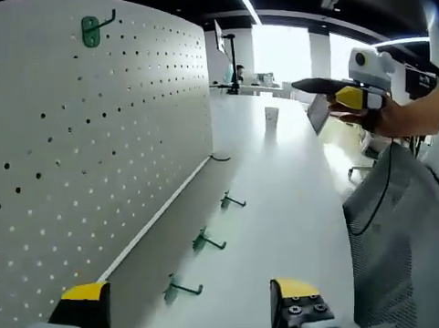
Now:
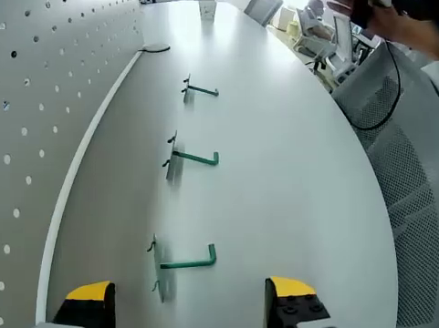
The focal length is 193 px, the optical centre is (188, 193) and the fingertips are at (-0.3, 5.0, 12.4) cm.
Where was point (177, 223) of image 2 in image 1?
[188, 273]
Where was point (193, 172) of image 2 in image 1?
[209, 251]
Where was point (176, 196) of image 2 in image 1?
[194, 259]
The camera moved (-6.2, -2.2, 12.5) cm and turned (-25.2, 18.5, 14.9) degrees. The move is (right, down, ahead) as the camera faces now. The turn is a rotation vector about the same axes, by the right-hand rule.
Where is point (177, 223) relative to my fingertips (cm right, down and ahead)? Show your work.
Same point in image 1: (188, 273)
Lens distortion: too large to triangulate
Estimated depth: about 14.1 cm
Right of the camera = (x - centre x) * depth / focal length = (177 - 188) * 14.1 / 193 = -0.8 cm
Down from the camera = (y - centre y) * depth / focal length = (223 - 193) * 14.1 / 193 = 2.2 cm
From the fingertips = (right, down, depth) - fingertips = (-0.8, 2.2, 14.1) - (-0.3, 5.0, 12.4) = (-0.5, -2.8, 1.7) cm
Between the fingers? no
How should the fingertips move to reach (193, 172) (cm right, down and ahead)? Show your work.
Same point in image 1: (209, 251)
Lens distortion: small
Corrected for the turn = (209, 251) rotated by (25.2, -18.5, -14.9) degrees = (149, 166)
Shift in x = 149 - 193 = -44 px
Pixels from centre = 149 - 188 = -39 px
Depth = (focal length * move right - pixels from centre * move ahead) / shift = (193 * (-6.2) - (-39) * 12.5) / (-44) = (-1196.6 - (-487.5)) / (-44) = -709.1 / (-44) = 16.1 cm
Right of the camera = (x - centre x) * depth / focal length = (193 - 188) * 16.1 / 193 = 0.4 cm
Down from the camera = (y - centre y) * depth / focal length = (172 - 193) * 16.1 / 193 = -1.8 cm
From the fingertips = (right, down, depth) - fingertips = (0.4, -1.8, 16.1) - (-0.3, 5.0, 12.4) = (0.7, -6.8, 3.7) cm
Between the fingers? no
